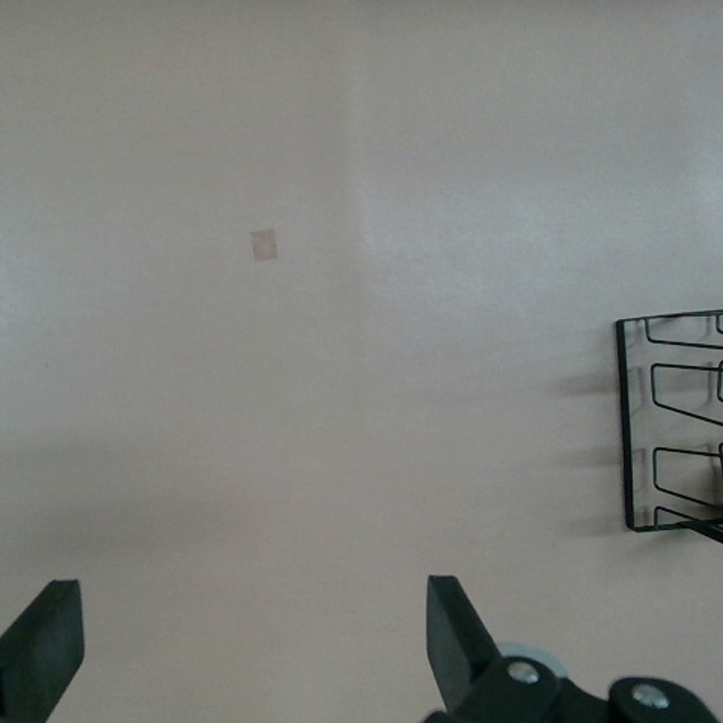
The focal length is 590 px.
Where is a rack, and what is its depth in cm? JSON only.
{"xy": [692, 417], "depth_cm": 61.4}
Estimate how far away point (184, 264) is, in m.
0.591
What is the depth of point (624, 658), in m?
0.629
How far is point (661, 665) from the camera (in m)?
0.630
